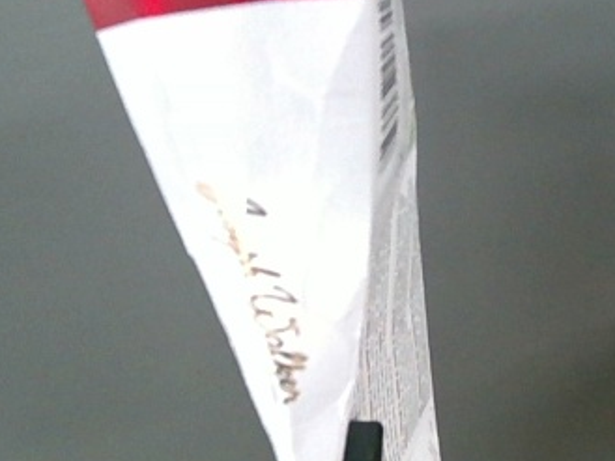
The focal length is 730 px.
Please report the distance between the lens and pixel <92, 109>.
19.8 inches
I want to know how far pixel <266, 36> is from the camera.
4.1 inches
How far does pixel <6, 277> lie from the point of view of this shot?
21.7 inches
